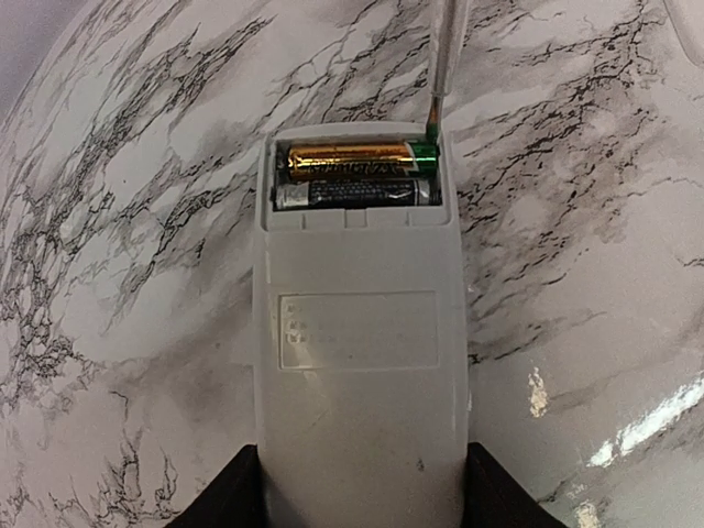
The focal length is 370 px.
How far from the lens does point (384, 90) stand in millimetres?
120

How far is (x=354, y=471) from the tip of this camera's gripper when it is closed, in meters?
0.015

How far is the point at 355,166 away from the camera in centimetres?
9.7

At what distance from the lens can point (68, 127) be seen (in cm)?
21.0

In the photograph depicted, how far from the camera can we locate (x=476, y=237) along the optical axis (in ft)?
0.340

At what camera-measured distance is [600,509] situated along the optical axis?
0.258 ft

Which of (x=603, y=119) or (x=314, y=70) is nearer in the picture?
(x=603, y=119)

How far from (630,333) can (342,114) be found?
117mm

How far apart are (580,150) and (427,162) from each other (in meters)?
0.050

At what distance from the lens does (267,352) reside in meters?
0.086

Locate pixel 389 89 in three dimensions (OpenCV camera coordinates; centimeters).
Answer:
(1.1, -6.4, 12.0)

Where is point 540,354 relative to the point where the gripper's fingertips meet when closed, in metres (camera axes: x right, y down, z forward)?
(0.049, -0.030, 0.000)

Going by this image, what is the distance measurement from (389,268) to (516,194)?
0.047m

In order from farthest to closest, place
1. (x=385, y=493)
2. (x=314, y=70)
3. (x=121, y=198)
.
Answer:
(x=121, y=198), (x=314, y=70), (x=385, y=493)

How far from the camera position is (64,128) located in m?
0.213

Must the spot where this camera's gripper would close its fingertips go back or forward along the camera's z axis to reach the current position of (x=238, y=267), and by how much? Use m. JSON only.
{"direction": "forward", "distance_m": 0.037}

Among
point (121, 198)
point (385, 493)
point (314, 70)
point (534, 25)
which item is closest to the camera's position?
point (385, 493)

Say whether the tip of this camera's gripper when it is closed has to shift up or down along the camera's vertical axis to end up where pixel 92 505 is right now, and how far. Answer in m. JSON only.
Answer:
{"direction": "down", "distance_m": 0.086}

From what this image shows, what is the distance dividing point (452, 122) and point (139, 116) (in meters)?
0.170

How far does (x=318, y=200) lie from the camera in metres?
0.095

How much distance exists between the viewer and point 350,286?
0.287 feet

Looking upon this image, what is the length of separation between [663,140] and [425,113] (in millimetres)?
81

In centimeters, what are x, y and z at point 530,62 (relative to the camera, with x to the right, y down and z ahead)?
(5.9, -7.2, 10.4)

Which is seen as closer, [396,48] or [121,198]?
[396,48]

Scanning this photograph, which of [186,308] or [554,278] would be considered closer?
[554,278]

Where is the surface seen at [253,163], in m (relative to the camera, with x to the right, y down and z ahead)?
(-0.040, -0.042, 0.135)
